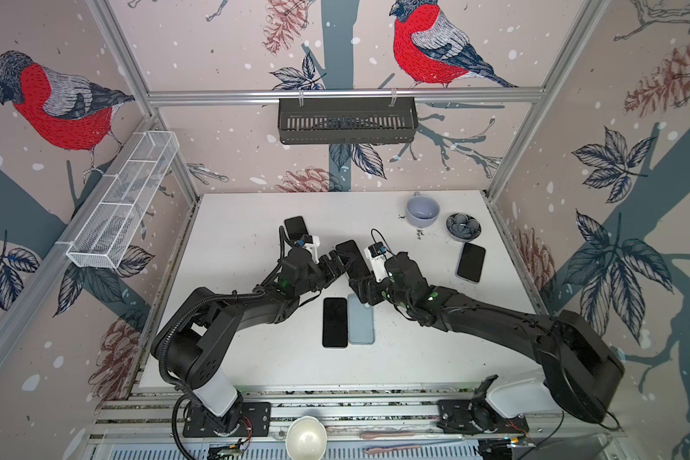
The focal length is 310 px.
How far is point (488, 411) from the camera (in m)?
0.651
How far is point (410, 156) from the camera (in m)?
1.174
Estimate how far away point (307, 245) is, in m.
0.853
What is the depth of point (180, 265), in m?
1.045
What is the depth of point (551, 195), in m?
0.946
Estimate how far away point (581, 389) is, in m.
0.418
